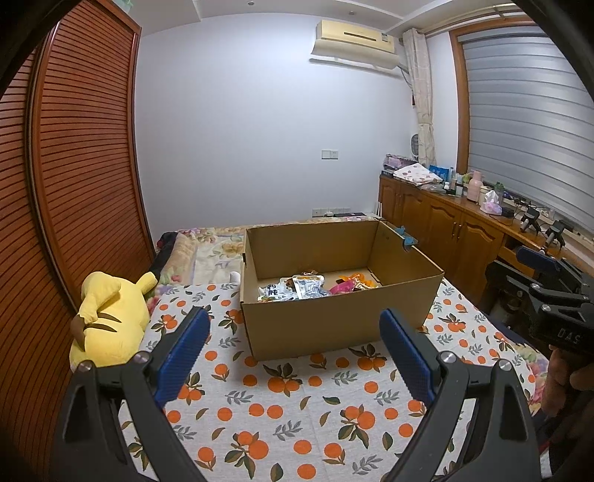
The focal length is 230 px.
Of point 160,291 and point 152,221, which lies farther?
point 152,221

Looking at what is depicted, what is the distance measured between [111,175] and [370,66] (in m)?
2.414

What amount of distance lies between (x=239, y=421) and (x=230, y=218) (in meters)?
2.098

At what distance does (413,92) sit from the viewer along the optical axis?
66.12 inches

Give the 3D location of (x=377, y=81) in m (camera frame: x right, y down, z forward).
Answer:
(0.849, -1.711, 1.792)

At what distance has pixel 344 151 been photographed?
2091 mm

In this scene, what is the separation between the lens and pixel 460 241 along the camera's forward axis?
50.77 inches

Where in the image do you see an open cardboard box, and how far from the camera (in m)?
[334, 322], 0.292 m

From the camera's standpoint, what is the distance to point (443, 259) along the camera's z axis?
4.900 ft

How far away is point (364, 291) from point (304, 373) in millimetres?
147

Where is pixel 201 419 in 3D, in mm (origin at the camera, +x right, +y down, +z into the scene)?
(-121, 224, 211)

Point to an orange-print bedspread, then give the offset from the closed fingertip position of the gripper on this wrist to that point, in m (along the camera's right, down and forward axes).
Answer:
[297,426], offset (0.002, 0.186, 0.085)

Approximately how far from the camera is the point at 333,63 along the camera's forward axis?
5.451ft

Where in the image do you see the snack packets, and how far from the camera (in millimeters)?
[290,293], 436 millimeters

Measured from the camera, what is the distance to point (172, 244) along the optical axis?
1.073m

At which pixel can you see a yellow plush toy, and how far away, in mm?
(108, 318), 420 mm

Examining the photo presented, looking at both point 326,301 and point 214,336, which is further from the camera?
point 214,336

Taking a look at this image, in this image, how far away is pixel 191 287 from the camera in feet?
1.554

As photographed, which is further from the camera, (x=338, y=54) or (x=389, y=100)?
(x=389, y=100)

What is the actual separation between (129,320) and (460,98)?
2519 mm

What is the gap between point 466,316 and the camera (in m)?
0.357
